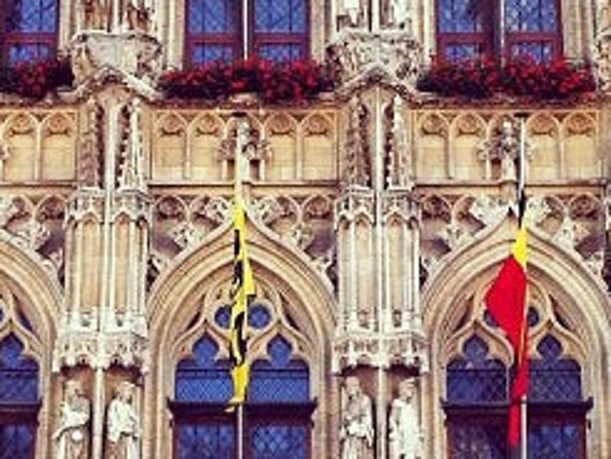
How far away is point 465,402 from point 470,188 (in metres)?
2.13

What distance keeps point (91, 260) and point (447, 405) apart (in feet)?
11.8

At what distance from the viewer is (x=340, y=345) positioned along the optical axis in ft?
60.6

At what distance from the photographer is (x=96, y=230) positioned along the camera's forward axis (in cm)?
1898

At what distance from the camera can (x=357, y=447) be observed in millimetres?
17976

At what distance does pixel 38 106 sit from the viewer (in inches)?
780

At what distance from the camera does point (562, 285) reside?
754 inches

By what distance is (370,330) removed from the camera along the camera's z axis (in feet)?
60.7

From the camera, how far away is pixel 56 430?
18.2 m

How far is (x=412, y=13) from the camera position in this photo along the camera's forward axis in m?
20.2

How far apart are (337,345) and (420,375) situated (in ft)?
2.66

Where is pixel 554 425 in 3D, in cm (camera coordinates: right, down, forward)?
(235, 185, 1883)

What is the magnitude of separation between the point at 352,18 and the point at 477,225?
2.42 meters

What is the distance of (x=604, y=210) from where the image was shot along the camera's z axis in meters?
19.2

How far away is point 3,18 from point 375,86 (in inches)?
163

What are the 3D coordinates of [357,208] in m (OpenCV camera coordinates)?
(0.50, -0.20, 19.01)

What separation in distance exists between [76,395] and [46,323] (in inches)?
44.7

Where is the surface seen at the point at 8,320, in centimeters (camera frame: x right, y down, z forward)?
(-284, 87, 1927)
